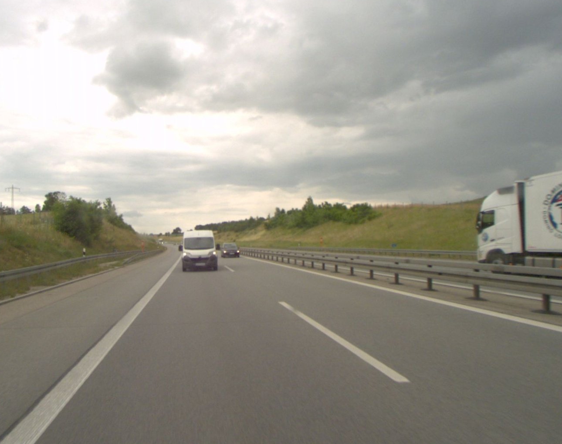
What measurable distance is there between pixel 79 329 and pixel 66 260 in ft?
59.5

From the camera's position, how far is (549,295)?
900 cm

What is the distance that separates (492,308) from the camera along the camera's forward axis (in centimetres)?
1077

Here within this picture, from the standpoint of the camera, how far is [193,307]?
1012 cm

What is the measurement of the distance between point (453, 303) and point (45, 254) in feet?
64.9

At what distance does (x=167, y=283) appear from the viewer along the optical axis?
16167 millimetres

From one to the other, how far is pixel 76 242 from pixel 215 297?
27.3 meters

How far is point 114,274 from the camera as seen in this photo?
21.8 m

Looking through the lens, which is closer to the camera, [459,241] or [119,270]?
[119,270]

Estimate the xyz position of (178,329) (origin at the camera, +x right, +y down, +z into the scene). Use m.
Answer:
(-2.08, 2.12, 7.48)

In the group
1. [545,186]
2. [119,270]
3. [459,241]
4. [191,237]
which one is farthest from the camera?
[459,241]

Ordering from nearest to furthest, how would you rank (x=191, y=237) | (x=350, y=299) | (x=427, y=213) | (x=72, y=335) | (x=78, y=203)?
(x=72, y=335), (x=350, y=299), (x=191, y=237), (x=78, y=203), (x=427, y=213)

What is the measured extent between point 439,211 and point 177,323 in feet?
186

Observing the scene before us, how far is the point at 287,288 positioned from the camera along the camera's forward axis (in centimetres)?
1409

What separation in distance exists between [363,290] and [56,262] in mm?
16452

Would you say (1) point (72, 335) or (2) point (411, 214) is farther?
(2) point (411, 214)

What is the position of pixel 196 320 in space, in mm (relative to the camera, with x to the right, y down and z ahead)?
(-1922, 2145, 8394)

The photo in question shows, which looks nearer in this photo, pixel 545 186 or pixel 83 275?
pixel 545 186

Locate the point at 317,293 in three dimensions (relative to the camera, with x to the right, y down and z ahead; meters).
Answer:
(0.96, 2.25, 12.74)

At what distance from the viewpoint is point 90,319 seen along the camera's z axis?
27.3 feet

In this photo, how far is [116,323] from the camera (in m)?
7.93

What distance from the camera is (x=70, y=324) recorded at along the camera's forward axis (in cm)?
769

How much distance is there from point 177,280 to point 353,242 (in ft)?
161
